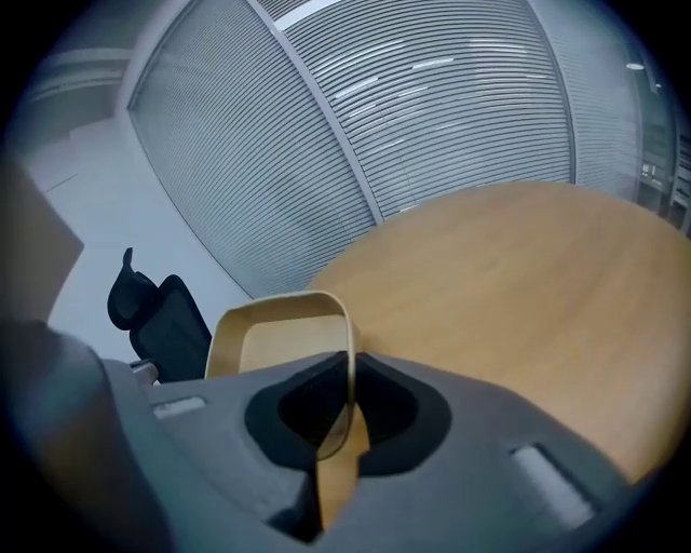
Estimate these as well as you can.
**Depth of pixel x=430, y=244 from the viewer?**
about 371 millimetres

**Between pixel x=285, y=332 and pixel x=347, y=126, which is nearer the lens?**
pixel x=285, y=332

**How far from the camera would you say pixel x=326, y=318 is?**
about 157 millimetres

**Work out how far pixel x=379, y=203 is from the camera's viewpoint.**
about 701 millimetres

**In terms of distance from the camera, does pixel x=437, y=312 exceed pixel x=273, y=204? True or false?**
false

